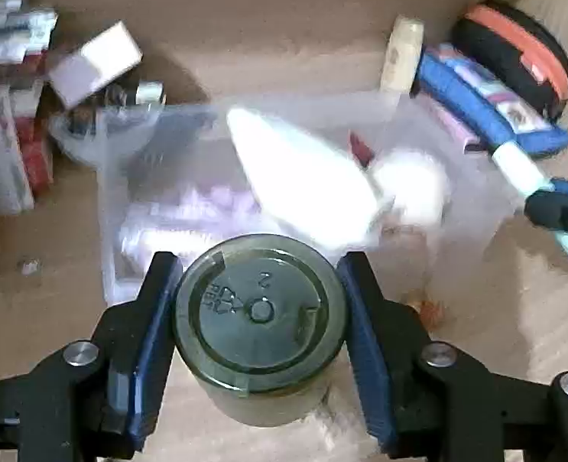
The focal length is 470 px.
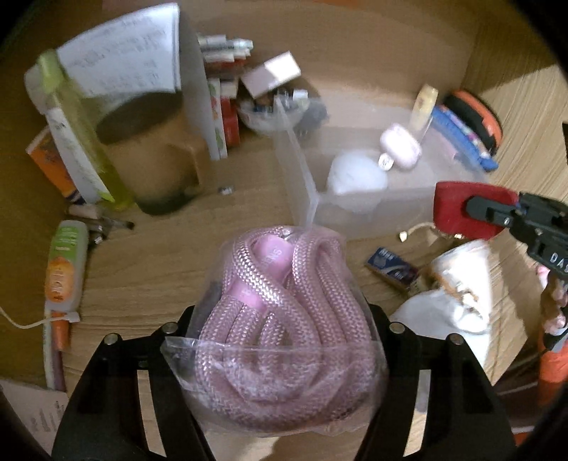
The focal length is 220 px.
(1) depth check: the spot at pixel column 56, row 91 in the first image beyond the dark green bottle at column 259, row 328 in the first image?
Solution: yes
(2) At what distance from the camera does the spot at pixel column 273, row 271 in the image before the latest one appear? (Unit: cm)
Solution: 10.7 cm
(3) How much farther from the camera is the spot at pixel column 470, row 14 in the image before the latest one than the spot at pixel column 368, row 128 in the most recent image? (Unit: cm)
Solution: 19.6 cm
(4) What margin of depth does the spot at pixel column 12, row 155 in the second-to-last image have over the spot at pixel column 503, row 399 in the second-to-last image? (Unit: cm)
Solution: 22.8 cm
